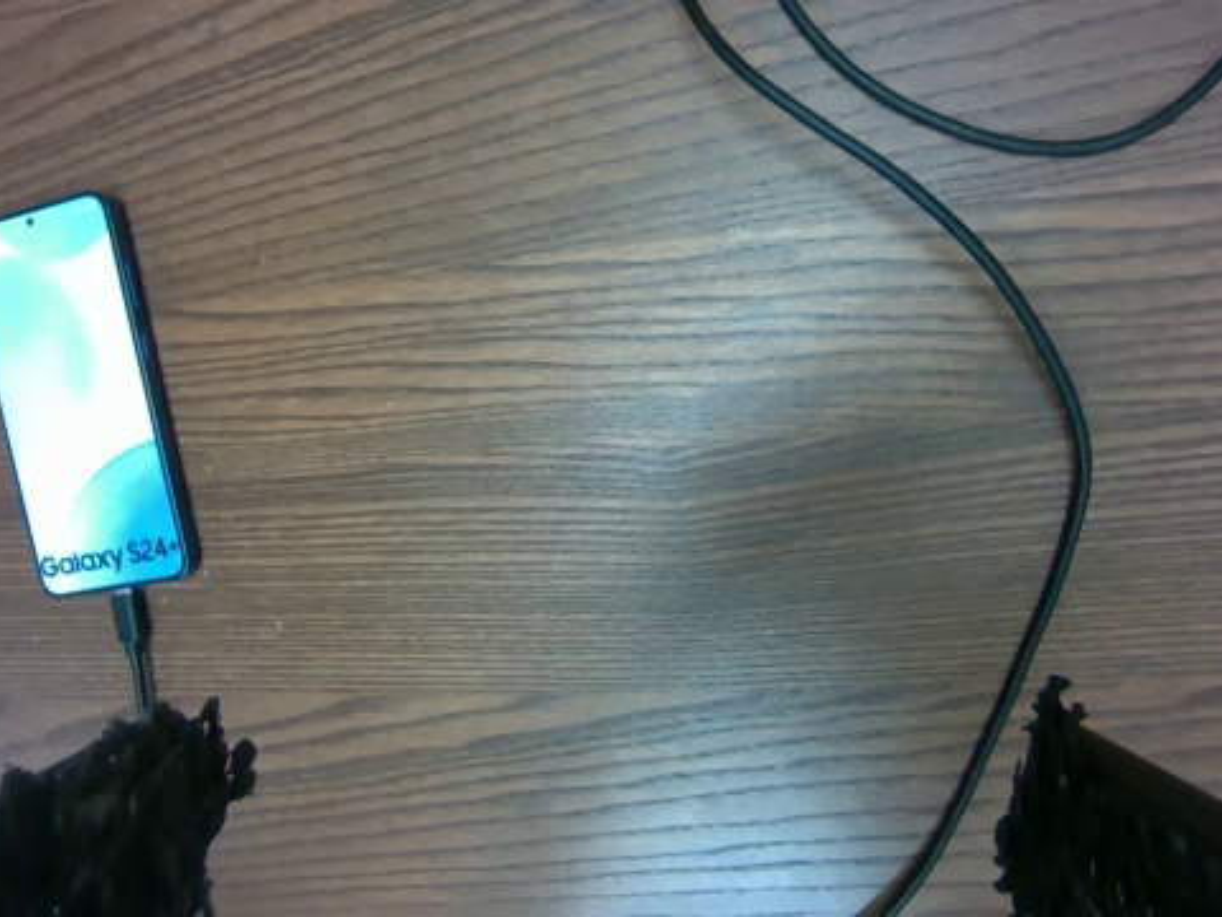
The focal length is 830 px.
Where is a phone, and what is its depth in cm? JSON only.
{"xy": [52, 266], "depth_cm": 33.2}
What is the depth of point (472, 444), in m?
0.313
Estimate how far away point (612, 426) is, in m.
0.302
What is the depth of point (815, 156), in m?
0.279
